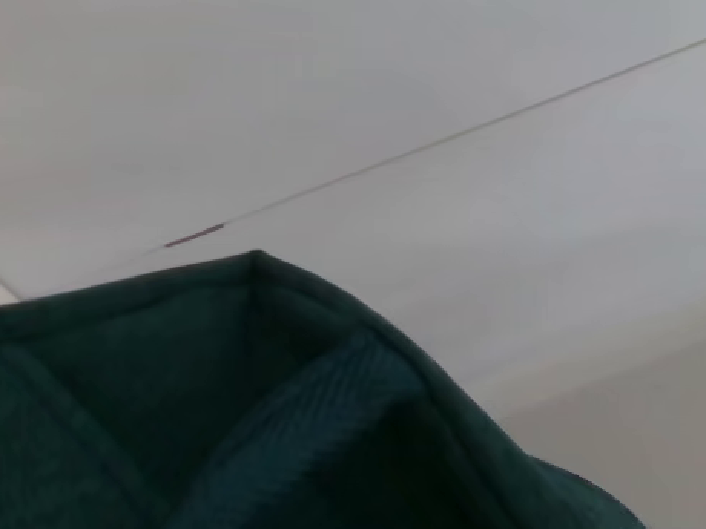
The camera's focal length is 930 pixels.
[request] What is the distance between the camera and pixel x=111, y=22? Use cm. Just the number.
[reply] 44.3
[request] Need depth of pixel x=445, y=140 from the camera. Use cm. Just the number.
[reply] 66.2
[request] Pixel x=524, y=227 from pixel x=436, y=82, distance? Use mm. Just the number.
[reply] 313
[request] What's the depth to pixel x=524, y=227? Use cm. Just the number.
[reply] 87.2
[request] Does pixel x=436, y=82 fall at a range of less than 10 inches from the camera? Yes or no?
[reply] No.
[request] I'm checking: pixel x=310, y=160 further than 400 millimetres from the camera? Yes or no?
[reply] Yes.
